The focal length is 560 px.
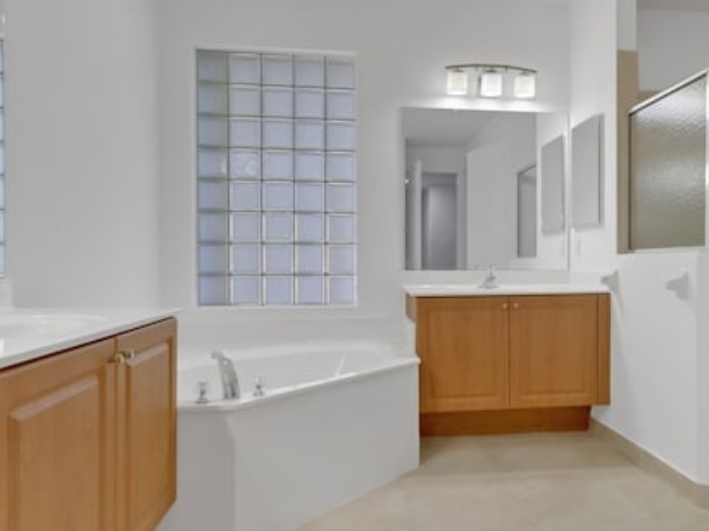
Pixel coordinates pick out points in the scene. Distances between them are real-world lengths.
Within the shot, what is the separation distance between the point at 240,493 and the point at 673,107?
242 centimetres

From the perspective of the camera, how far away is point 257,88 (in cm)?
359

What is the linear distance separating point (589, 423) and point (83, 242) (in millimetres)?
2714

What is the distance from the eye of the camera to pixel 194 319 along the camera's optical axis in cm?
346

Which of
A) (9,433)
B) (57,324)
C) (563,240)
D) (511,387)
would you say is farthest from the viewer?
(563,240)

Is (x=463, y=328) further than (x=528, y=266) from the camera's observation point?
No

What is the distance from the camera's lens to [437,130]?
11.5 ft

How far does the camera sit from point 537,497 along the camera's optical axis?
2.22 meters

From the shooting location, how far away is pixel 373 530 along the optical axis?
6.63 feet

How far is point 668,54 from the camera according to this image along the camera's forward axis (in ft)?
11.0

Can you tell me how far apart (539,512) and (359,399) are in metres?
0.86

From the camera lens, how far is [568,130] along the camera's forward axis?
347cm

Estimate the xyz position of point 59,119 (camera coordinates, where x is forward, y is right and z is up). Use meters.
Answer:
(2.33, -1.11, 0.55)

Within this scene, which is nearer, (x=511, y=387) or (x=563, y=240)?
(x=511, y=387)

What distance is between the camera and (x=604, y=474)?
2402mm

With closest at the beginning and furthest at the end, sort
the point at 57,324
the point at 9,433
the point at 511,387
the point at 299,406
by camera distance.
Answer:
the point at 9,433 < the point at 57,324 < the point at 299,406 < the point at 511,387

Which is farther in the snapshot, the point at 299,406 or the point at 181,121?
the point at 181,121

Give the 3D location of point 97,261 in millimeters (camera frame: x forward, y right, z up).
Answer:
(2624, -1106, 14)

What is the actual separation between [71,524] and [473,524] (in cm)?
137

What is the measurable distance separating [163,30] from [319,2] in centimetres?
93

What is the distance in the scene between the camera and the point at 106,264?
107 inches

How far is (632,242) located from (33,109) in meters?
2.70

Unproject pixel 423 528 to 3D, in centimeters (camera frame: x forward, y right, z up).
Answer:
(201, 26, -97)
